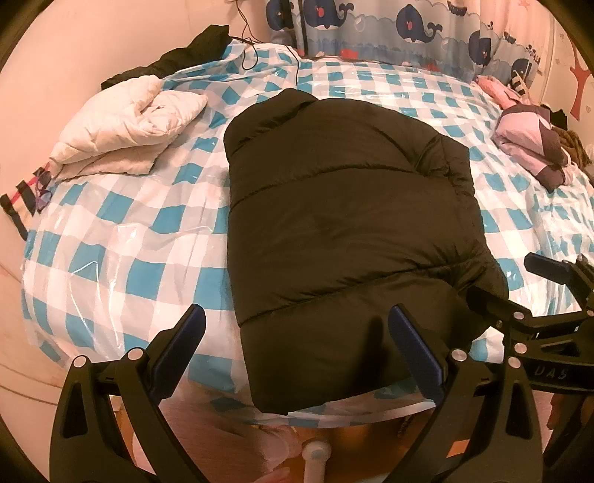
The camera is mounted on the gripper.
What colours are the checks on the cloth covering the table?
Blue and white
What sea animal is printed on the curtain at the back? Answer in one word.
Whale
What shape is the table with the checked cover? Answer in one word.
Round
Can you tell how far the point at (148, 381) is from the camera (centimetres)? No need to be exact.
5 centimeters.
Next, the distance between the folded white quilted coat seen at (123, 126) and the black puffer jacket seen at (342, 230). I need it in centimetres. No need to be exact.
39 centimeters.
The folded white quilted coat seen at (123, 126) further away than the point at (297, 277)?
Yep.
